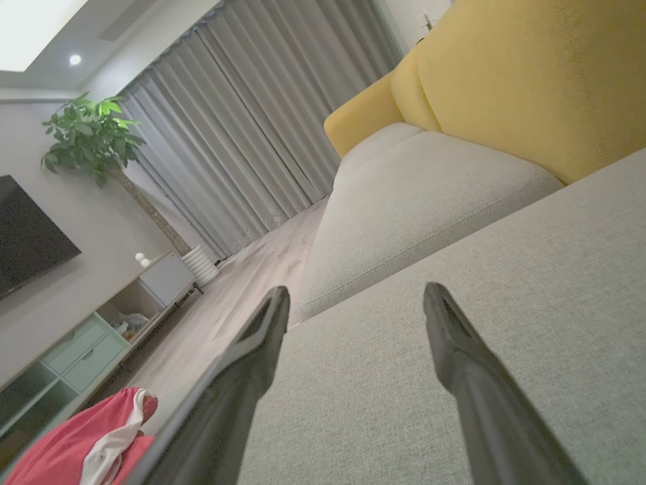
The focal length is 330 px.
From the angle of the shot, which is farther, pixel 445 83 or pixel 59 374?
pixel 59 374

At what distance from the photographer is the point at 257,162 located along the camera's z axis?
3703mm

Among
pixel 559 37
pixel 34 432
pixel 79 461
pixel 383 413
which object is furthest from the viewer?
pixel 34 432

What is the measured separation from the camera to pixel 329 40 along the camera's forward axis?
3254mm

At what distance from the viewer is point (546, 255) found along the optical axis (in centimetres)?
29.8

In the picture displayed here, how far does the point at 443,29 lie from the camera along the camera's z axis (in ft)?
2.96

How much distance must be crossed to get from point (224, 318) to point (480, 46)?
1921mm

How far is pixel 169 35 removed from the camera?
3.37 m

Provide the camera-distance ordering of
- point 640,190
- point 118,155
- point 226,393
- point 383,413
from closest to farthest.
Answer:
point 226,393 < point 383,413 < point 640,190 < point 118,155

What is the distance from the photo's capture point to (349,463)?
0.747 feet

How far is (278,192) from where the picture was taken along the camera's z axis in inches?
149.14

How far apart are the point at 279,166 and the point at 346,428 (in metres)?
3.60

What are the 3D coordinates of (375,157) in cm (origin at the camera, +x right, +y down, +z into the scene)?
(24.2, -38.3, 153.4)

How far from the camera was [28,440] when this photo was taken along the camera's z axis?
166.5 centimetres

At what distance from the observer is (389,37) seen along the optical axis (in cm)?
319.4

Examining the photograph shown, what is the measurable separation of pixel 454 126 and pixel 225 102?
2.93 m

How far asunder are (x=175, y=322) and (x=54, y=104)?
2.37 meters

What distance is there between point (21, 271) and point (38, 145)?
4.165ft

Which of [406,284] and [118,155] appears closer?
[406,284]

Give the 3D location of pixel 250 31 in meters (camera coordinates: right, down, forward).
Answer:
(-0.670, -1.972, 3.307)

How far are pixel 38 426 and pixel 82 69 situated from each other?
10.489ft

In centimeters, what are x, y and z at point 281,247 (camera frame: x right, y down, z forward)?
(-34.3, 4.6, 283.0)

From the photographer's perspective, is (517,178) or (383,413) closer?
(383,413)
